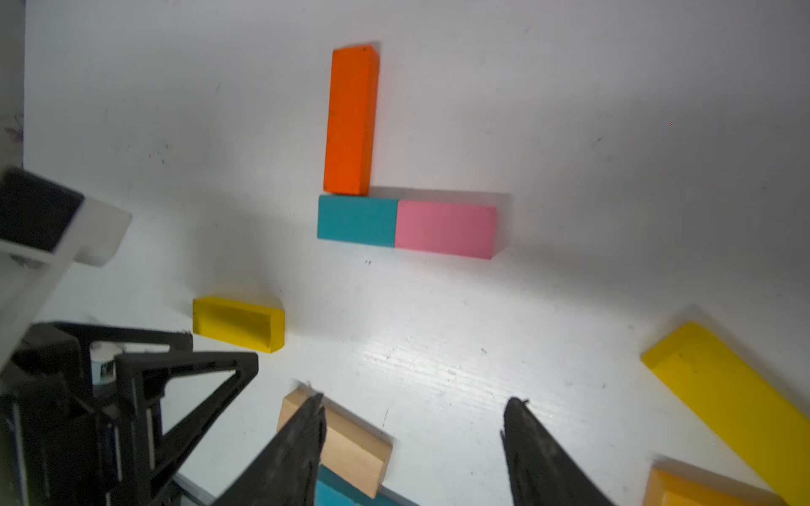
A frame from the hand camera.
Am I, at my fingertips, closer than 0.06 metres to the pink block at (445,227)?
no
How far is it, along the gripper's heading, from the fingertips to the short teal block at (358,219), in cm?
10.7 centimetres
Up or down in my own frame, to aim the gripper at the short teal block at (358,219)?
up
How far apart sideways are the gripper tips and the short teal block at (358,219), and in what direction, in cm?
3.0 centimetres to the left
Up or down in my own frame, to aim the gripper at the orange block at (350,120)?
up
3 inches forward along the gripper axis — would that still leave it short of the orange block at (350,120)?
yes
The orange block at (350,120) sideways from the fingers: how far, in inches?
1.4 inches to the left
